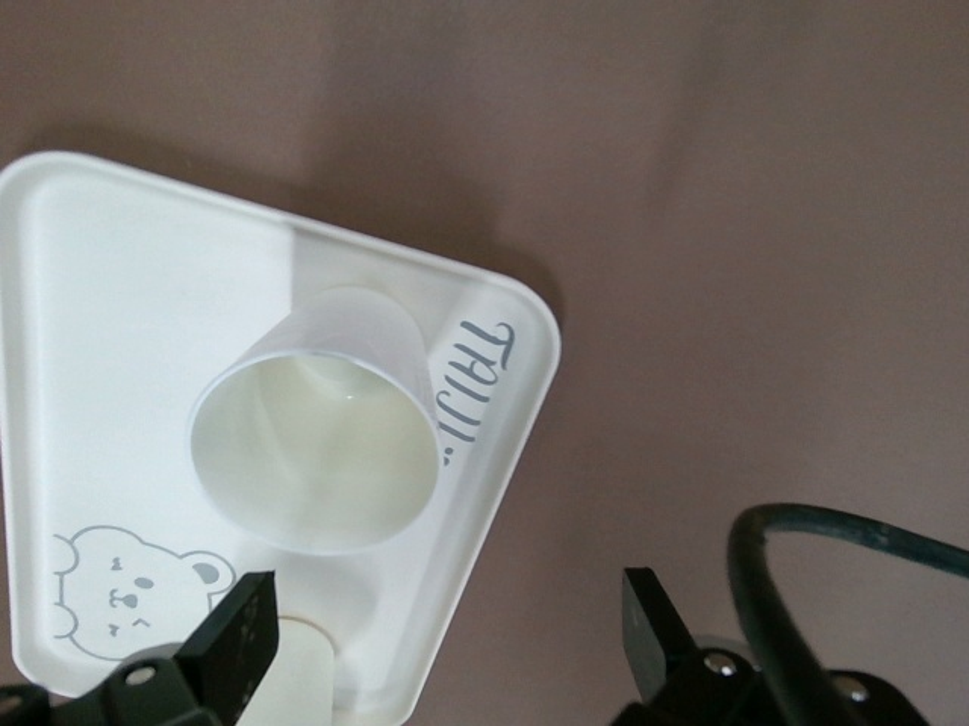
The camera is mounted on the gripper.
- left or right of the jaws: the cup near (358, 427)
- Left.
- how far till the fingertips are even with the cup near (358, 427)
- 7.0 cm along the approach axis.
